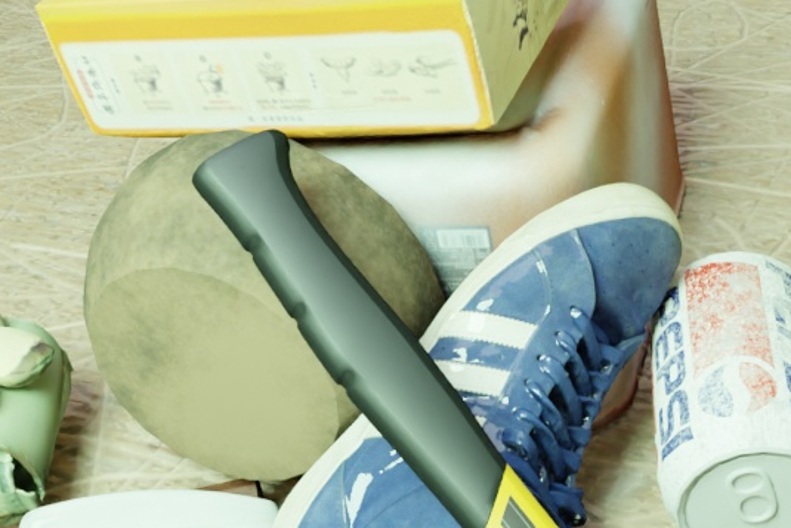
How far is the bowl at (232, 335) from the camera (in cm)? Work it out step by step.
Endpoints: (349, 169), (146, 431)
Physical span ≈ 14.6 cm
Span in the image = √((349 − 146)² + (431 − 169)²) = 331 px
Focal length ≈ 1360 px
Distance from the camera = focal length × physical span / span in the image = 1360 × 14.6 / 331 = 60.0 cm
